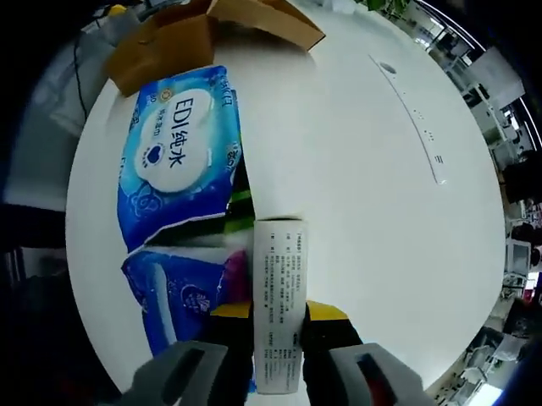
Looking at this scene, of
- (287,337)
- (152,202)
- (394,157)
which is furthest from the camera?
(394,157)

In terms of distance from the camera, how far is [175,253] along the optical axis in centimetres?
9.2

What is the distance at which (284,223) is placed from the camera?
3.51 inches

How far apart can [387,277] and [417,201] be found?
102 millimetres

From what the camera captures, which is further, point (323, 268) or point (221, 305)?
point (323, 268)

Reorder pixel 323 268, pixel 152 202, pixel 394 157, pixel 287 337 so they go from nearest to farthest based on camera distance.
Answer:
pixel 287 337, pixel 152 202, pixel 323 268, pixel 394 157

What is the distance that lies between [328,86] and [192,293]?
259mm

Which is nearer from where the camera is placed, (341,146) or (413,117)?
(341,146)

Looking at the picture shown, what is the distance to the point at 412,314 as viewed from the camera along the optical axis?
0.506ft

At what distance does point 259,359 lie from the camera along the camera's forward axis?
0.247ft

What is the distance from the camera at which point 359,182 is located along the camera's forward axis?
166 millimetres

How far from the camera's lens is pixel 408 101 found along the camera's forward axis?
0.664ft

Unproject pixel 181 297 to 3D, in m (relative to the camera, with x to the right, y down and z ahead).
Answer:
(-0.055, 0.045, 0.083)

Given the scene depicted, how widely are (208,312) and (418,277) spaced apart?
0.226m

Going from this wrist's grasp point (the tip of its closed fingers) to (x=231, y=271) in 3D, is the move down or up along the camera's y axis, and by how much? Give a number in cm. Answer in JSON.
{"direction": "up", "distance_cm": 2.3}

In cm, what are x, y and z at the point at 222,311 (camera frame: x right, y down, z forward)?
(-3.2, 5.3, 8.7)

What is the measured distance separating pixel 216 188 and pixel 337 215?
0.352 ft

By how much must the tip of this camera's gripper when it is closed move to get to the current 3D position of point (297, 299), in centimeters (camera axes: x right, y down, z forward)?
(-0.2, -1.4, -4.4)

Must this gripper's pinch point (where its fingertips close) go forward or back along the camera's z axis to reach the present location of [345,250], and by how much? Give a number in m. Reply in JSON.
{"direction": "forward", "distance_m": 0.027}

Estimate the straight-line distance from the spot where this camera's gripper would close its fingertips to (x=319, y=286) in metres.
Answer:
0.034

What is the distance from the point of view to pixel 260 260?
0.086 metres

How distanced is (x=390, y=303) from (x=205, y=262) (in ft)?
0.622

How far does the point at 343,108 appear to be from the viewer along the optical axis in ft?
0.583

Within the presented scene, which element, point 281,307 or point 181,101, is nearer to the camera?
point 281,307

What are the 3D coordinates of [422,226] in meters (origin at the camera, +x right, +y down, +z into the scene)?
(0.178, 0.011, 0.169)

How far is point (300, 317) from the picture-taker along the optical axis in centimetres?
8.3

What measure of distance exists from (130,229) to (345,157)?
0.209 meters
